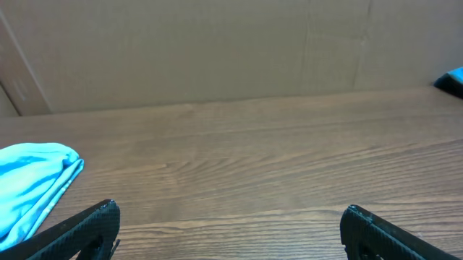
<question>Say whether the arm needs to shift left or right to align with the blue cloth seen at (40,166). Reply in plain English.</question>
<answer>To line up with the blue cloth seen at (40,166), the gripper must shift left.</answer>
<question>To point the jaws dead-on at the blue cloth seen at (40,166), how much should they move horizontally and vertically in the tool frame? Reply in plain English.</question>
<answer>The sideways and vertical offset from the gripper's axis to the blue cloth seen at (40,166) is 29.0 centimetres to the left and 13.1 centimetres down.</answer>
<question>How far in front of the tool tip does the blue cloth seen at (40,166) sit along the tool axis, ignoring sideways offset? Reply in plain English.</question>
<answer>Ignoring sideways offset, the blue cloth seen at (40,166) is ahead of the fingertips along the tool axis by 22.1 centimetres.</answer>
